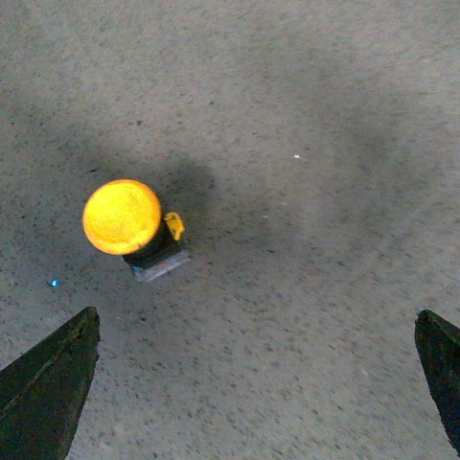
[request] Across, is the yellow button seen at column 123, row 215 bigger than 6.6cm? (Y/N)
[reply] N
